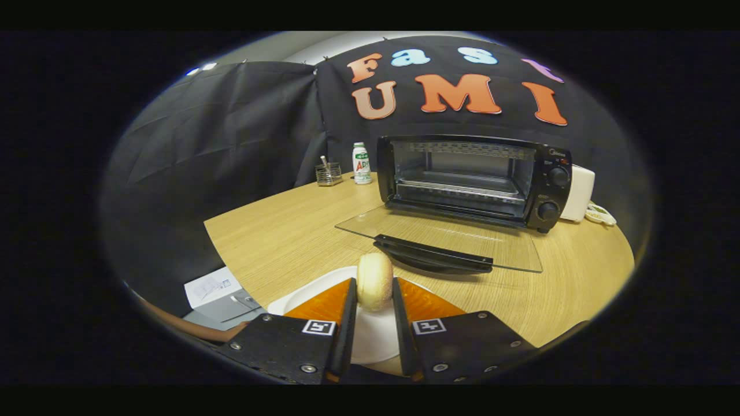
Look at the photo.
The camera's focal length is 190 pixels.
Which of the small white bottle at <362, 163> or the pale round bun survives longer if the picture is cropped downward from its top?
The pale round bun.
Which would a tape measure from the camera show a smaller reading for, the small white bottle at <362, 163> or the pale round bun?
The pale round bun.
